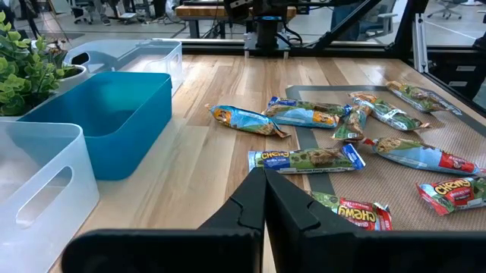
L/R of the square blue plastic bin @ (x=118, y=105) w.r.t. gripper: left
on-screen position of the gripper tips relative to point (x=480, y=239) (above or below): above
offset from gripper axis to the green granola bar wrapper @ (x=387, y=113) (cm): 22 to the right; 4 down
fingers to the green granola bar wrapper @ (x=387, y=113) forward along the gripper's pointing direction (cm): 29
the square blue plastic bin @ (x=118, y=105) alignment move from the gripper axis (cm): 23 to the left; 3 down
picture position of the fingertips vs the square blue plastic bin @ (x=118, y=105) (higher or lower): lower
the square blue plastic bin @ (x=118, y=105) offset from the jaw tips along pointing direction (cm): 32
